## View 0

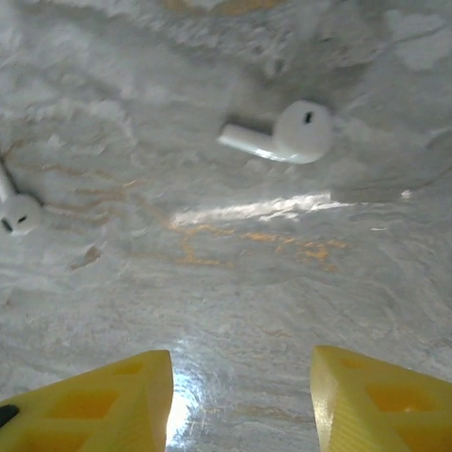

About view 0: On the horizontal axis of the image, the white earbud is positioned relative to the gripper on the right.
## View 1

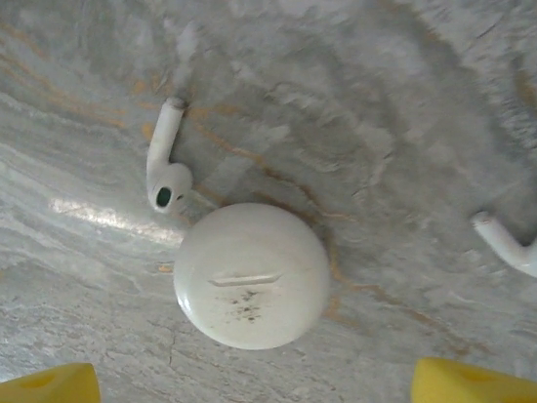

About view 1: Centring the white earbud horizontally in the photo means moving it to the right.
